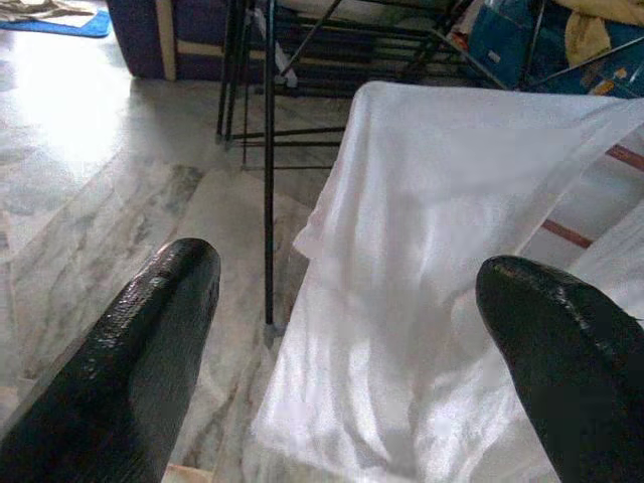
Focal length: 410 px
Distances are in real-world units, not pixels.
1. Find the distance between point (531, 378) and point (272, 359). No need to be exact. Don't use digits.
Eight hundred seventy-three millimetres
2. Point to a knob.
Not in the image
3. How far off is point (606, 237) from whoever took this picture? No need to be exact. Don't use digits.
Three hundred seventeen millimetres
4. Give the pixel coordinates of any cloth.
(432, 253)
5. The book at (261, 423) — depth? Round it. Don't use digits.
No book visible
